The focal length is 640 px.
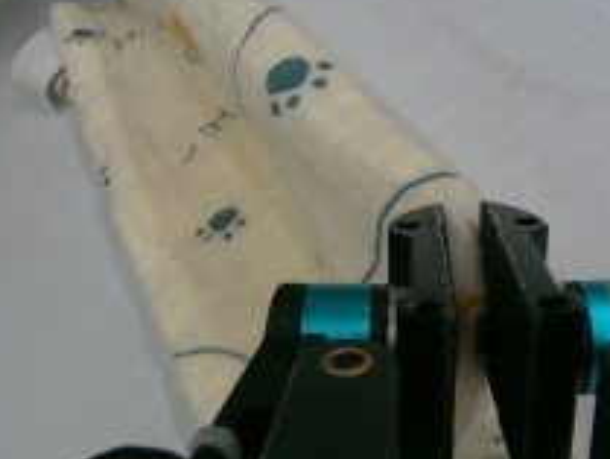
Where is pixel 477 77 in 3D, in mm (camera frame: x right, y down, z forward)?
(58, -51, 206)

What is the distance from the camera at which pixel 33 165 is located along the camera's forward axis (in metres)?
0.280

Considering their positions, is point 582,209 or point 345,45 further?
point 345,45

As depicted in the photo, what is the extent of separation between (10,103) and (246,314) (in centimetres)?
20.2

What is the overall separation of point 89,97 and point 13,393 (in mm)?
123

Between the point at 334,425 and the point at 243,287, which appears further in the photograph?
the point at 243,287

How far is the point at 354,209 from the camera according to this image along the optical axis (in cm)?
13.1

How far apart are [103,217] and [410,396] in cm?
18.8

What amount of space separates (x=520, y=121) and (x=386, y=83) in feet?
0.178

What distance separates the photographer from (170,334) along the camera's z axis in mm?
186

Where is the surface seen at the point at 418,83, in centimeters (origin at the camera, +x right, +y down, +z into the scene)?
(3.9, -5.0, 21.6)

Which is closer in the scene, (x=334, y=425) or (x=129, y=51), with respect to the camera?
(x=334, y=425)

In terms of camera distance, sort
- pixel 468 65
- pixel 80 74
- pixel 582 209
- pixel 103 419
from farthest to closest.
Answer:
pixel 80 74 > pixel 468 65 > pixel 103 419 > pixel 582 209

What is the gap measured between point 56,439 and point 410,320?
0.490ft

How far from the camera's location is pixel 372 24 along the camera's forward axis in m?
0.246

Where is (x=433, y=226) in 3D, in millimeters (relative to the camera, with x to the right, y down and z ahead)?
(19, 0, 94)

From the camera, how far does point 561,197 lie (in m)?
0.166

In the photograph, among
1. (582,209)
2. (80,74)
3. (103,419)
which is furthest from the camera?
(80,74)

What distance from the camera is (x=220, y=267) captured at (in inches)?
7.77

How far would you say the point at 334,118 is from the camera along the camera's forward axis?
0.143 m

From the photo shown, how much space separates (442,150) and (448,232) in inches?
3.76

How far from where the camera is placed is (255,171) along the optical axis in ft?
0.717

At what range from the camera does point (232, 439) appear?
0.068 meters
